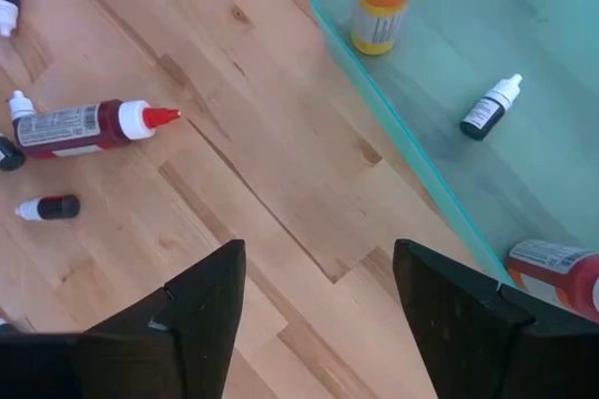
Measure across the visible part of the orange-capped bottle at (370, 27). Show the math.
Real size ≈ 3.0 cm
Edges: (352, 27), (399, 27)
Size in the image = 399 - 352 = 47 px
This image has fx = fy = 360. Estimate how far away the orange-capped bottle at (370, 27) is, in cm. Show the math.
Depth = focal length · real size / size in the image = 360 · 3.0 / 47 = 23.0 cm
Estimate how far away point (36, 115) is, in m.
0.264
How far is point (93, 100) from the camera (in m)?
0.291
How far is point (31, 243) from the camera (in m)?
0.296
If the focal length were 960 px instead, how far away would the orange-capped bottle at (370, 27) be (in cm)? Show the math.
Depth = focal length · real size / size in the image = 960 · 3.0 / 47 = 61.3 cm
